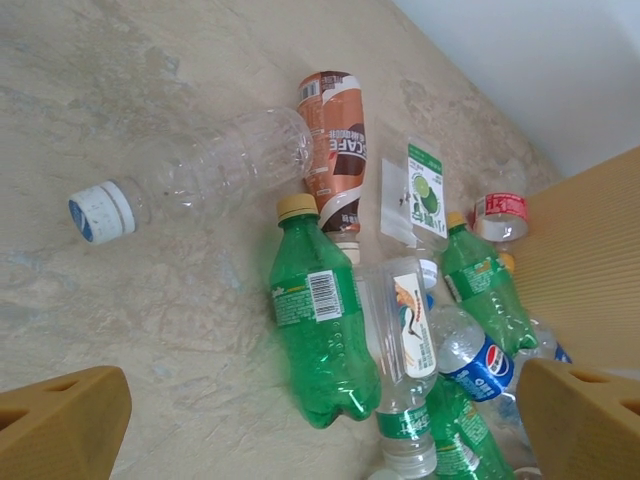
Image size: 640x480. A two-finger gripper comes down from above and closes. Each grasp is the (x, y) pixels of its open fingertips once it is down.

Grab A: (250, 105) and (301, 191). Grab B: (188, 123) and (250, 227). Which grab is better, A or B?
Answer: B

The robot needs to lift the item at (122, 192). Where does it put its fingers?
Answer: [[176, 134], [235, 231]]

